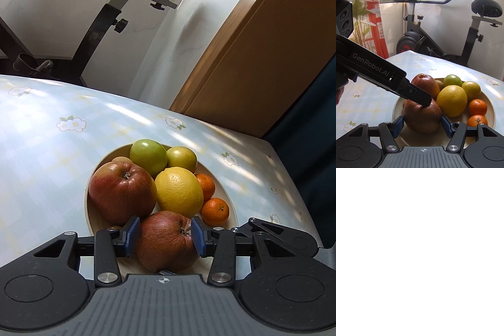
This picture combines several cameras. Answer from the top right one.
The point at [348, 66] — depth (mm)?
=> 78 mm
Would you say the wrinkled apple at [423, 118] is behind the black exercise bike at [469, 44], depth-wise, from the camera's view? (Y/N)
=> N
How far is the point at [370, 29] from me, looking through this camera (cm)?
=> 70.2 cm
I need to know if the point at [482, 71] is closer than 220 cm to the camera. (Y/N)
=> Y
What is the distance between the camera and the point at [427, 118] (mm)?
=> 117 mm
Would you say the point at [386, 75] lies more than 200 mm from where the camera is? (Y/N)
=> N
